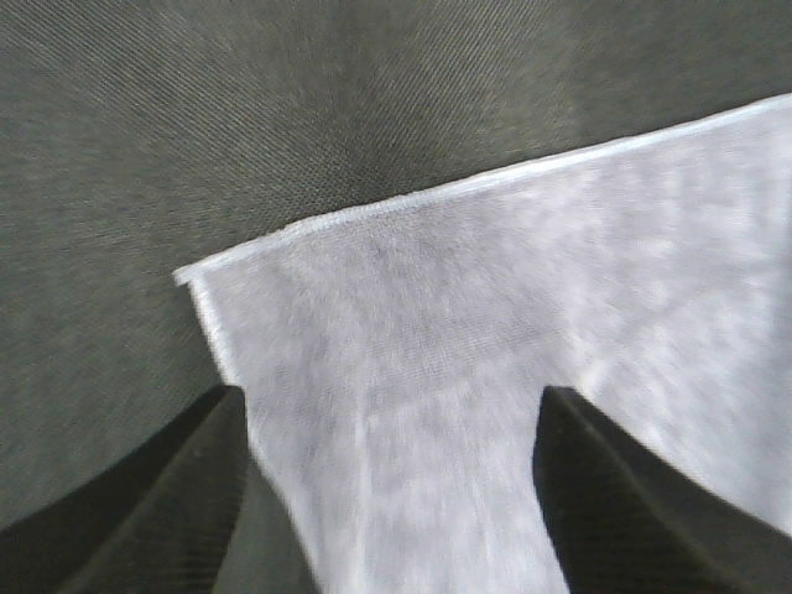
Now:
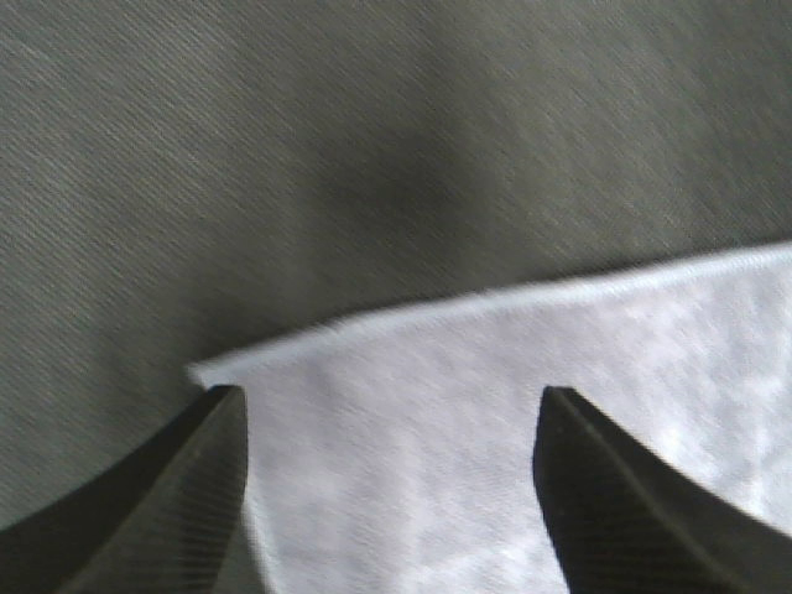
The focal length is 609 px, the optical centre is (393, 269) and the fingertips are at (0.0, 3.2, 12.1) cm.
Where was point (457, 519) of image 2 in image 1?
[397, 373]
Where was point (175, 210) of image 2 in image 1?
[150, 151]
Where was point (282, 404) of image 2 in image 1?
[247, 292]
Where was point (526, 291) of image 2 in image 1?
[439, 187]
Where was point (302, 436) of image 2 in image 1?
[264, 314]
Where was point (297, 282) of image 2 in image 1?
[254, 200]
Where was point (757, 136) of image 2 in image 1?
[627, 47]
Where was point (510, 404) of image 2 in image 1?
[433, 277]
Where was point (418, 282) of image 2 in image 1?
[350, 189]
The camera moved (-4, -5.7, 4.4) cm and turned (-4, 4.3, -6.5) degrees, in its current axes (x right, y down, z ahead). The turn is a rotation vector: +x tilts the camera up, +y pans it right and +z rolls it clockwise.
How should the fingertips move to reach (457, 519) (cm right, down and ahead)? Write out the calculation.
Match in image 1: (397, 373)
Lens distortion: small
With the camera's turn undone = (397, 373) rotated by (4, -4.3, 6.5) degrees = (342, 327)
Parallax in y = 327 − 519 = -192 px
Pixels from centre = 327 − 269 = 58 px
Depth = (focal length × move down − pixels from centre × move ahead) / parallax = (609 × (-5.7) − 58 × 4.4) / (-192) = (-3471.3 − 255.2) / (-192) = -3726.5 / (-192) = 19.4 cm
Right of the camera = (x − centre x) × depth / focal length = (457 − 393) × 19.4 / 609 = 2.0 cm
Down from the camera = (y − centre y) × depth / focal length = (519 − 269) × 19.4 / 609 = 8.0 cm
From the fingertips = (right, down, depth) − fingertips = (2.0, 8.0, 19.4) − (0.0, 3.2, 12.1) = (2.0, 4.8, 7.3) cm
Between the fingers? no
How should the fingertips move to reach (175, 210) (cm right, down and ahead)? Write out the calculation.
Match in image 1: (150, 151)
Lens distortion: small
With the camera's turn undone = (150, 151) rotated by (4, -4.3, 6.5) degrees = (109, 70)
Parallax in y = 70 − 210 = -140 px
Pixels from centre = 70 − 269 = -199 px
Depth = (focal length × move down − pixels from centre × move ahead) / parallax = (609 × (-5.7) − (-199) × 4.4) / (-140) = (-3471.3 − (-875.6)) / (-140) = -2595.7 / (-140) = 18.5 cm
Right of the camera = (x − centre x) × depth / focal length = (175 − 393) × 18.5 / 609 = -6.6 cm
Down from the camera = (y − centre y) × depth / focal length = (210 − 269) × 18.5 / 609 = -1.8 cm
From the fingertips = (right, down, depth) − fingertips = (-6.6, -1.8, 18.5) − (0.0, 3.2, 12.1) = (-6.6, -5.0, 6.4) cm
Between the fingers? no
